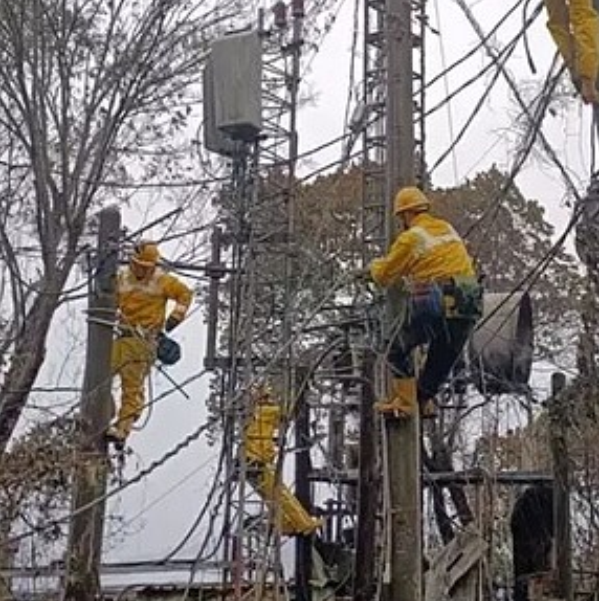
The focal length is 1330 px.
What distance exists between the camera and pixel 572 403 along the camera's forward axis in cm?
1505

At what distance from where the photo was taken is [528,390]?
43.9 ft

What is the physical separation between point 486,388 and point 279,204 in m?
3.54

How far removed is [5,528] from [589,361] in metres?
8.81

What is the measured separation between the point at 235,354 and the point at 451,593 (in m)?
5.66

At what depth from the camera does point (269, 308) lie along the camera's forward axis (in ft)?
47.4

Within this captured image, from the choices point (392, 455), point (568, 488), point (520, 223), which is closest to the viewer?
point (392, 455)

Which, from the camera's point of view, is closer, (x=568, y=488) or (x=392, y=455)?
(x=392, y=455)

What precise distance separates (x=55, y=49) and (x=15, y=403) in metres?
8.37

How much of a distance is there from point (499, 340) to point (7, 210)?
307 inches

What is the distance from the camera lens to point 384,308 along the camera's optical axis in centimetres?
952

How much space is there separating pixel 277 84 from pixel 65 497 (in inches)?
284

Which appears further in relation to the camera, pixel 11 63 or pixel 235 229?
pixel 11 63

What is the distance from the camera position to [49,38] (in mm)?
18621

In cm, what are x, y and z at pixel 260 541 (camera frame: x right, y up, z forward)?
(-32, -202, 1133)

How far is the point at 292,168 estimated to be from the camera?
49.2ft

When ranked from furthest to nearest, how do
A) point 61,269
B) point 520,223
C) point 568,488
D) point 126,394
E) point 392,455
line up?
1. point 520,223
2. point 61,269
3. point 568,488
4. point 126,394
5. point 392,455

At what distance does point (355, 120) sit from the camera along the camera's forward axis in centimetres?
1350

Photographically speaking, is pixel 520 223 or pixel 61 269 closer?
pixel 61 269

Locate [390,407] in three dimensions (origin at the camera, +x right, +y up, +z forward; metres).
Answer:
(0.63, -0.73, 9.17)

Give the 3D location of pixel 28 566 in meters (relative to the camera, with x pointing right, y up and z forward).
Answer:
(-1.63, -1.60, 8.22)

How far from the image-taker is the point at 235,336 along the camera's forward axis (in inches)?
461

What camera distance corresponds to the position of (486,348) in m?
13.4
